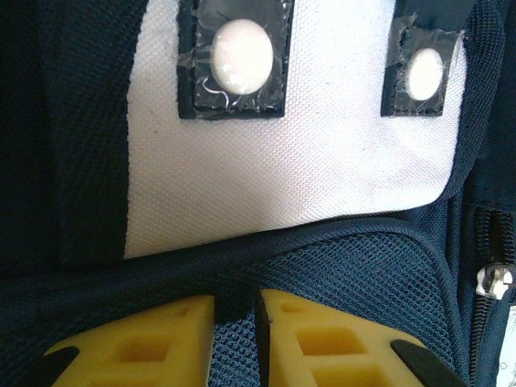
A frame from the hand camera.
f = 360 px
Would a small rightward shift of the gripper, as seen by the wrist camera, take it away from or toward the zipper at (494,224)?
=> toward
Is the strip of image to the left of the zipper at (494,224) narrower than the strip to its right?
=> no
